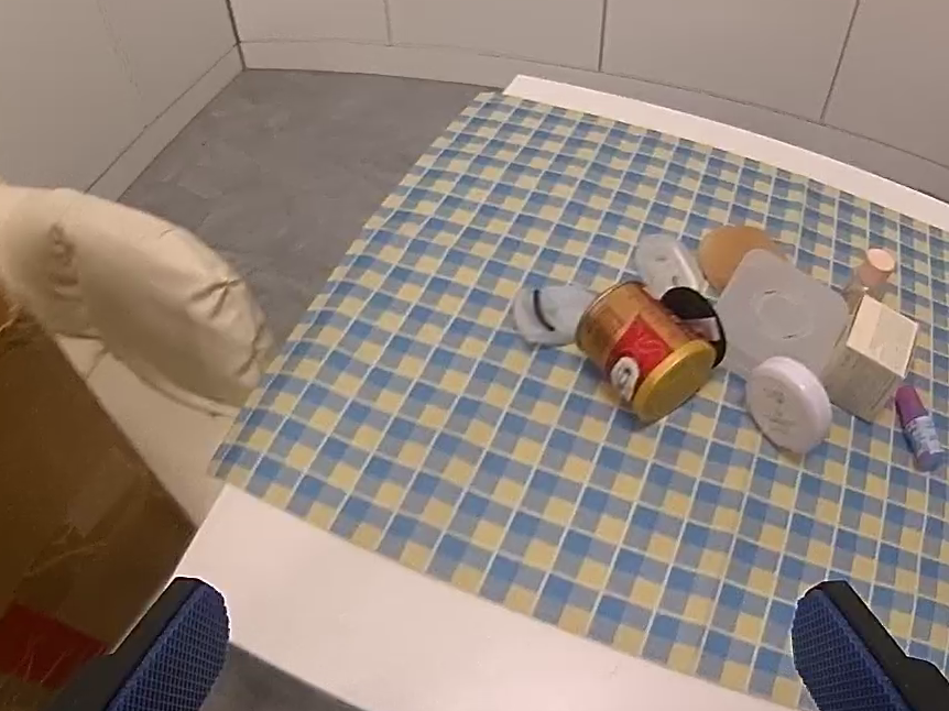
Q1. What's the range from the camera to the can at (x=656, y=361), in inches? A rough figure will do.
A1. 14

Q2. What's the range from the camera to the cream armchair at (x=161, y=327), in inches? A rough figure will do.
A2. 16

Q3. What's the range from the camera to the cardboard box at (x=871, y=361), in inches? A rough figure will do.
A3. 14

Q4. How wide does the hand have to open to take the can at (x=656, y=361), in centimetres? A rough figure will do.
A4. 5

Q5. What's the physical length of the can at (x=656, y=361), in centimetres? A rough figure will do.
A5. 8

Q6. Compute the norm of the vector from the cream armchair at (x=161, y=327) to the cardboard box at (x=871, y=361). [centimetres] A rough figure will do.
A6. 44

